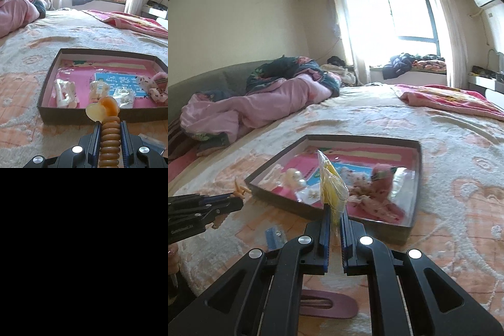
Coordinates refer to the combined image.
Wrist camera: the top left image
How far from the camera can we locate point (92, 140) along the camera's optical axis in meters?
0.086

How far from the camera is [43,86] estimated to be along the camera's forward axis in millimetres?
215

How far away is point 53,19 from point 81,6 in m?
1.815

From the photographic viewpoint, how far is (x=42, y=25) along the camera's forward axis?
74.4 cm

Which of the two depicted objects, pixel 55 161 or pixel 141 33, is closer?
pixel 55 161

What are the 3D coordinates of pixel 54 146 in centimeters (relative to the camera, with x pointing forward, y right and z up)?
(16.5, -4.5, -8.7)

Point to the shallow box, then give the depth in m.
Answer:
[160,112], 0.186 m

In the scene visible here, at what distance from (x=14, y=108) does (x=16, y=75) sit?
124 mm

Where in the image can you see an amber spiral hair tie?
(109, 149)

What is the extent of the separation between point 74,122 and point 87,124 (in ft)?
0.069

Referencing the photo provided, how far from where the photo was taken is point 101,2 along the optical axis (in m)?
2.371

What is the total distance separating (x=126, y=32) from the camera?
2.211ft

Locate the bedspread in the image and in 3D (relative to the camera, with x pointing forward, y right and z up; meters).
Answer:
(6,97), at (0.246, -0.174, -0.025)

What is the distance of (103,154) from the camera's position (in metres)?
0.087

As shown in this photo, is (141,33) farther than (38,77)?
Yes

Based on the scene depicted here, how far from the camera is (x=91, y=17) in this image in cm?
103.0

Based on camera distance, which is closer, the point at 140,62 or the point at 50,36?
the point at 140,62

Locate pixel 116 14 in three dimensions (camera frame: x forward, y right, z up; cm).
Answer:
(136.0, 35.3, 84.9)

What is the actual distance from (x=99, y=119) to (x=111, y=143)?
1.09 inches

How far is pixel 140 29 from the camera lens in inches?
29.29
